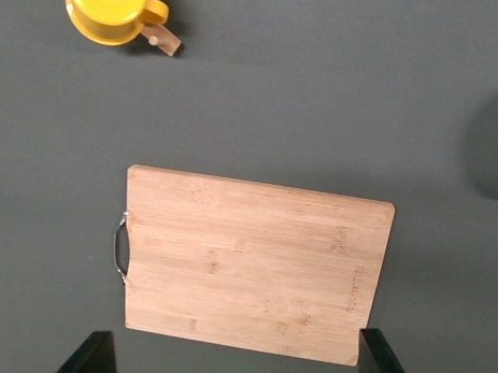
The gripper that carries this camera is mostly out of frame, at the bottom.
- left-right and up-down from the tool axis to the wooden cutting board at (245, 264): left by 1.5 centimetres, down by 5.6 centimetres
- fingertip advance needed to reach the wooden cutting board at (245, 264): 37.3 centimetres
